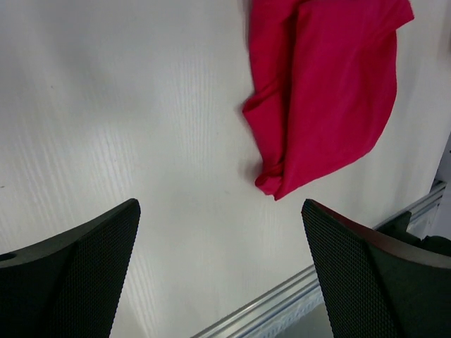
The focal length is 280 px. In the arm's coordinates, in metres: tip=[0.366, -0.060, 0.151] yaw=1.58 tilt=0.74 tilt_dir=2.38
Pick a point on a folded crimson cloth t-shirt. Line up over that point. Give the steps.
Folded crimson cloth t-shirt: at (324, 91)
Spot straight below the gripper: (142, 145)
Gap right in the image ≈ 0.193 m
Gap up in the image ≈ 0.041 m
Image right, in the arm's axes = (cos(yaw), sin(yaw)) = (cos(1.58), sin(1.58)) = (-0.009, 1.000)
Image up, in the arm's axes = (-sin(yaw), cos(yaw)) = (-1.000, -0.009)
Move = gap right * image right + gap up * image up = 0.193 * (-0.009, 1.000) + 0.041 * (-1.000, -0.009) = (-0.043, 0.193) m
New position = tip + move = (0.366, -0.060) + (-0.043, 0.193) = (0.323, 0.133) m
Length of the move = sqrt((-0.043)^2 + 0.193^2) = 0.198 m
Lined up before moving (within 0.02 m)? 0.198 >= 0.02, so no
